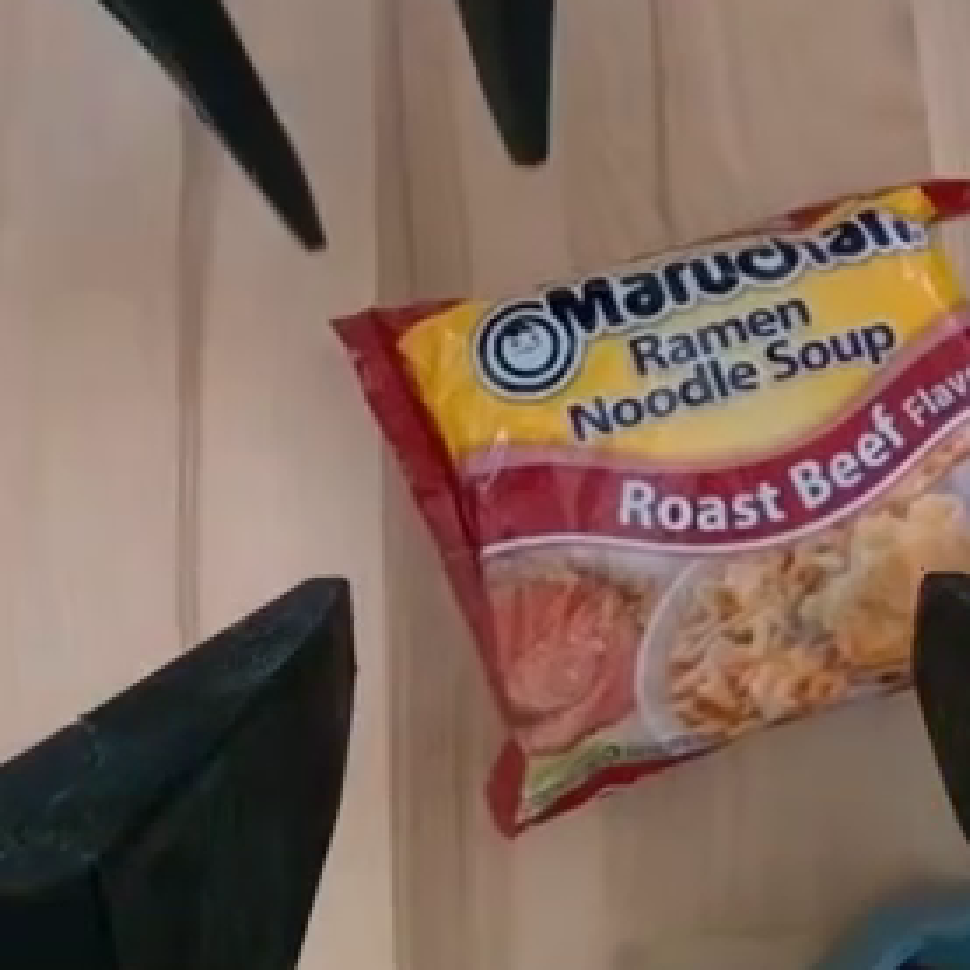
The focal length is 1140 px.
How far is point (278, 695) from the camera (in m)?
0.081
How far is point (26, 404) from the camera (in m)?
0.263
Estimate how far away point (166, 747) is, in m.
0.069
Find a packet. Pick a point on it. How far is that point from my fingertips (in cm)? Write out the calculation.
Where the fingertips would meet: at (647, 626), depth ≈ 11.0 cm
Packet: at (726, 502), depth ≈ 22.7 cm
Forward = object depth - fingertip depth = 22.7 - 11.0 = 11.7 cm
Right of the fingertips ≈ 2.7 cm
Down from the fingertips ≈ -0.4 cm
Distance = √(forward² + right² + down²) = √(11.7² + 2.7² + (-0.4)²) = 12.0 cm
